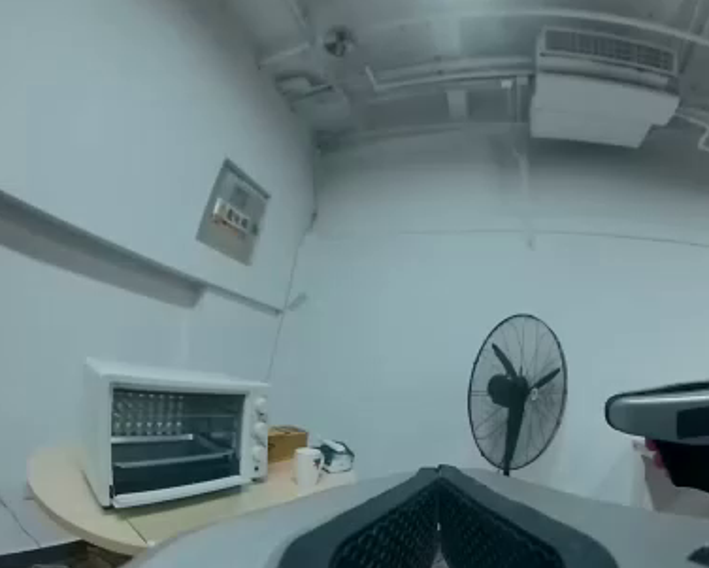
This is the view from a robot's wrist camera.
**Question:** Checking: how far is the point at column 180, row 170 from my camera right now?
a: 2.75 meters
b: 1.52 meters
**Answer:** b

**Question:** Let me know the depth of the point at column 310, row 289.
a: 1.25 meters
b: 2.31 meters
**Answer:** b

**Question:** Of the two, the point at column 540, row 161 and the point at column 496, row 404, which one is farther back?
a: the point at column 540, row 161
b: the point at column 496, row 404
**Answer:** a

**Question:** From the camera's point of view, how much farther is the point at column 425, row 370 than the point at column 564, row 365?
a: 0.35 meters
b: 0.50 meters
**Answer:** b

